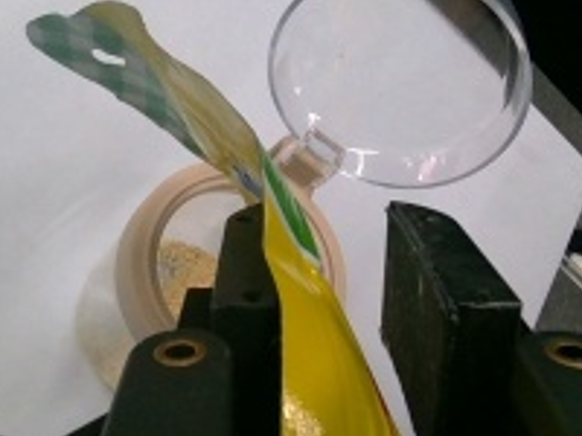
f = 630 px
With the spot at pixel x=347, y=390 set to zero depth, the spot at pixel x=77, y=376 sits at 18.5 centimeters.
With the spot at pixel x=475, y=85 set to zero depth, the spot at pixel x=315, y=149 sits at 2.9 centimeters.
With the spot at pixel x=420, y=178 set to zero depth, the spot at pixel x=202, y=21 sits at 14.1 centimeters.
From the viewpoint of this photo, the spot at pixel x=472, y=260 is 8.9 centimeters away.
